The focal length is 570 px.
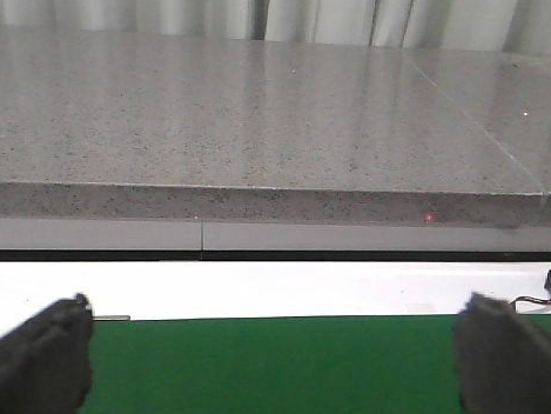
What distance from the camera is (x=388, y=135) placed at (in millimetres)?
750

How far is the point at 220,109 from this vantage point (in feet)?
2.579

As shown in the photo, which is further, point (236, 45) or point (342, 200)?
point (236, 45)

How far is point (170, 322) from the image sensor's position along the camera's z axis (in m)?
0.450

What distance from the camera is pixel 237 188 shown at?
596 mm

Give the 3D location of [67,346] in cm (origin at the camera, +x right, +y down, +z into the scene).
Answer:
(-3.5, 2.3, 9.7)

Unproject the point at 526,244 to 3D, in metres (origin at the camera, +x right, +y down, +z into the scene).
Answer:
(0.296, 0.044, 0.681)

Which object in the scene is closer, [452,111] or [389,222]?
[389,222]

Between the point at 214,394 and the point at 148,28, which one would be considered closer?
the point at 214,394

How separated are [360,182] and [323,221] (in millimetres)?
58

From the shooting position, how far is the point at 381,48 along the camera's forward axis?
1.177 m

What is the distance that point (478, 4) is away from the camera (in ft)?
3.963

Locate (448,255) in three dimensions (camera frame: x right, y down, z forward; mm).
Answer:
(204, 57, 680)

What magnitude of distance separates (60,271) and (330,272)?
0.289 meters

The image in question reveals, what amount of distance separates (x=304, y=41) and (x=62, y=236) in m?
0.736

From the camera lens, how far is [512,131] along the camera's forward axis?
0.795m

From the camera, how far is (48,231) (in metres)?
0.611

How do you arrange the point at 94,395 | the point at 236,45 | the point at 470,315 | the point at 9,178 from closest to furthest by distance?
1. the point at 470,315
2. the point at 94,395
3. the point at 9,178
4. the point at 236,45

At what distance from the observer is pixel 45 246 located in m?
0.623

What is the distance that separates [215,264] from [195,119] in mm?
212

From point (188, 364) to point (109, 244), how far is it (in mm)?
254

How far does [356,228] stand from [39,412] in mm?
571

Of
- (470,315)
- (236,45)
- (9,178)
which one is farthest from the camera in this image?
(236,45)
